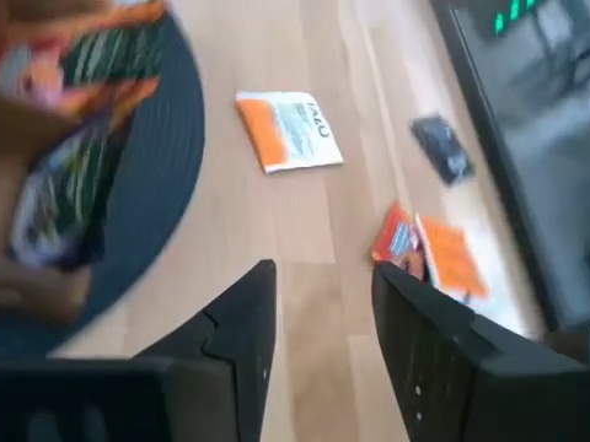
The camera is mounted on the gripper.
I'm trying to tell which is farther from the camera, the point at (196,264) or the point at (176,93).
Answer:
The point at (176,93).
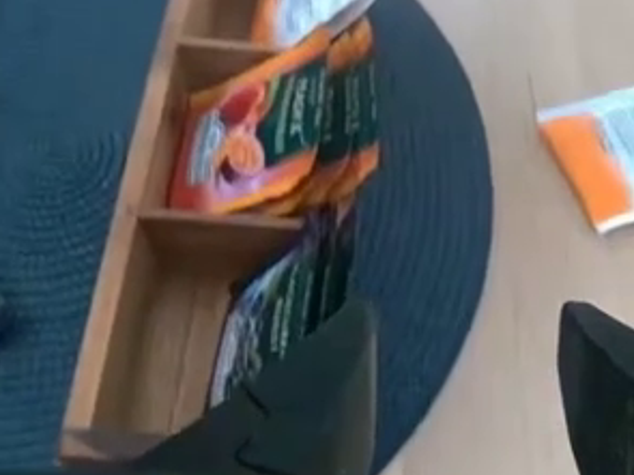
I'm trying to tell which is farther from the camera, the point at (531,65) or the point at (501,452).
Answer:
The point at (531,65).
